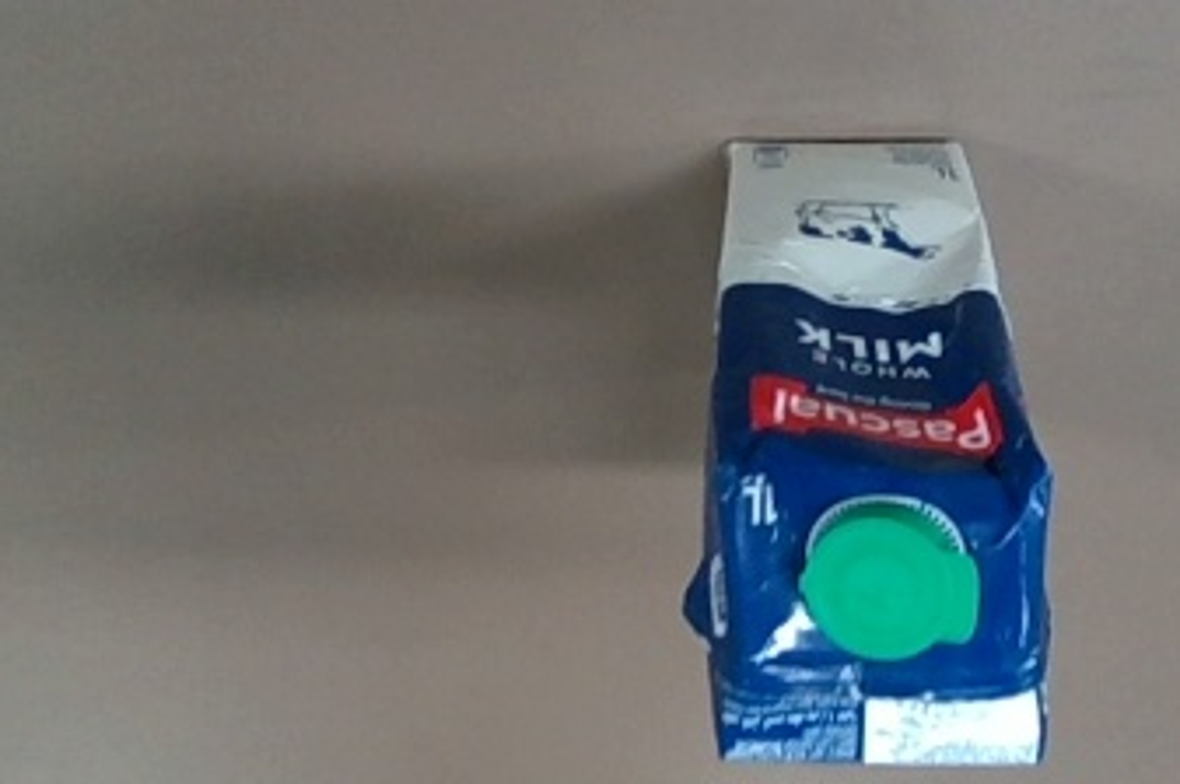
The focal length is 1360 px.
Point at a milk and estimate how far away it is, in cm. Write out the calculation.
Location: (866, 498)
Endpoints: (709, 453), (1041, 453)
Apparent size = 1041 - 709 = 332 px
Real size: about 6.8 cm
Distance from the camera = focal length * real size / apparent size = 1360 * 6.8 / 332 = 27.9 cm
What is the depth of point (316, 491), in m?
0.499
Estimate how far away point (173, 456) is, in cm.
49.4
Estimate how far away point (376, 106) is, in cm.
43.2
